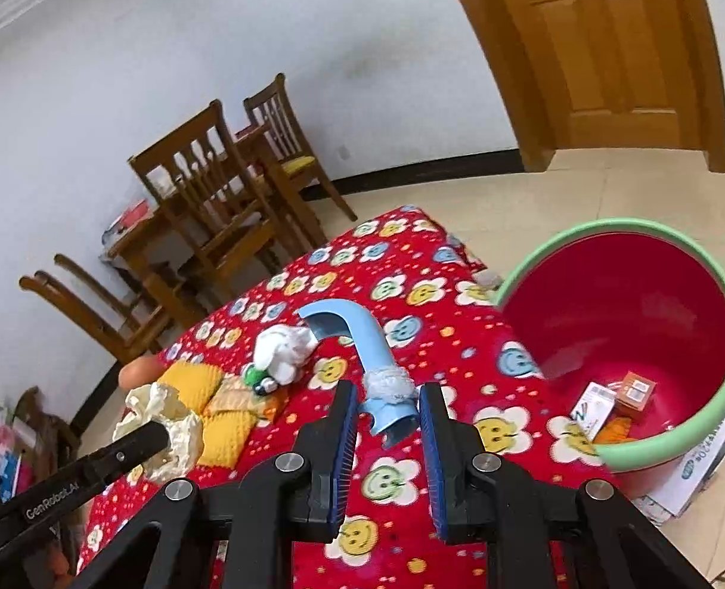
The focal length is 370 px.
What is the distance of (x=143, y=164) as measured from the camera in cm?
100.8

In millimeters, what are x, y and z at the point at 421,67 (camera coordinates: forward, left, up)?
(1483, -259, 1071)

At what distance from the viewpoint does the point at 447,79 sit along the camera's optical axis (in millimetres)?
1464

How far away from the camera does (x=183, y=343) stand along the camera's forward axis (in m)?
0.553

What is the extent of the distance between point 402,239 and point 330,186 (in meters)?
1.601

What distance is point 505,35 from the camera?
120.8 centimetres

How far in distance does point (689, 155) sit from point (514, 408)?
1689mm

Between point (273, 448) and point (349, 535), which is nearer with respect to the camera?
point (349, 535)

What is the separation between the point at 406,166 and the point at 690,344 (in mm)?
1898

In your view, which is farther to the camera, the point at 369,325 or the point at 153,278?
the point at 153,278

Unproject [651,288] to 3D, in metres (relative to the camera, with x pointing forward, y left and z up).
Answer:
(0.301, -0.303, 0.007)

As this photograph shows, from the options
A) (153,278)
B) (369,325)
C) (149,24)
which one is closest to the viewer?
(369,325)

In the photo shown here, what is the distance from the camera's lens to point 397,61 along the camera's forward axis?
5.014 ft

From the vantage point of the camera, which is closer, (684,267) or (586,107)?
(684,267)

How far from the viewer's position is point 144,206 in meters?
1.428

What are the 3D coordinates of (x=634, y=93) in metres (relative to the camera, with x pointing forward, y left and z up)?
(1.103, -1.162, 0.892)

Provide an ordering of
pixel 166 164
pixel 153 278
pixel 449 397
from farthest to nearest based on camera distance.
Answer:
pixel 153 278 > pixel 166 164 > pixel 449 397

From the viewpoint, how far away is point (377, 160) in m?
2.115

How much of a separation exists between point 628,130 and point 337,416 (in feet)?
6.022

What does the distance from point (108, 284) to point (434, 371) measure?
8.306 feet

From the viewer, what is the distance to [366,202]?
7.174 ft

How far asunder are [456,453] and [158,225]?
1.374 meters

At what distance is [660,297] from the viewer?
296mm
